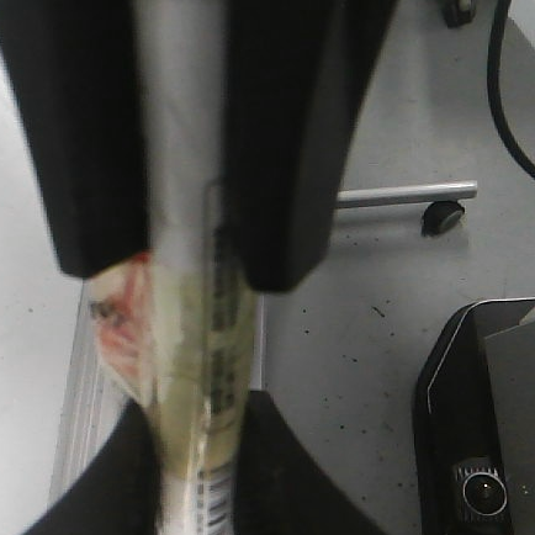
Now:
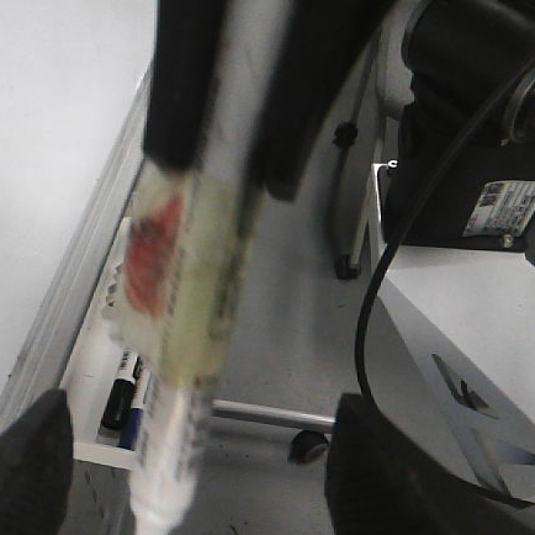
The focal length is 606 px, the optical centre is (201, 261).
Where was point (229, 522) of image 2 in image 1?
[371, 303]
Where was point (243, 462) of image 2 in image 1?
[374, 247]
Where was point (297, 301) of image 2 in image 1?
[404, 67]
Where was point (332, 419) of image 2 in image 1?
[463, 184]
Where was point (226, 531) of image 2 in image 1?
[369, 312]
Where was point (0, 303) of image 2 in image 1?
hidden
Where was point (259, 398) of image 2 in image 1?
[379, 181]
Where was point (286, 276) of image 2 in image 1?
[387, 42]
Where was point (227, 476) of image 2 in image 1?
[360, 263]
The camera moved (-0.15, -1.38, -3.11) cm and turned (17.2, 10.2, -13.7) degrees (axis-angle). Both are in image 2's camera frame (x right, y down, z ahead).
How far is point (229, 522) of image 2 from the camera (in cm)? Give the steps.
Same point in image 1: (371, 303)
Lens distortion: small
Corrected for the turn = (371, 303) rotated by (-17.2, -10.2, 13.7) degrees = (230, 519)
Disparity in y = 519 - 522 = -3 px, too small to triangulate
Estimated depth ~ 104.5 cm
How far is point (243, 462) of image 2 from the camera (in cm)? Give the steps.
Same point in image 1: (374, 247)
Lens distortion: small
Corrected for the turn = (374, 247) rotated by (-17.2, -10.2, 13.7) degrees = (244, 459)
Disparity in y = 459 - 462 = -3 px, too small to triangulate
Estimated depth ~ 111.5 cm
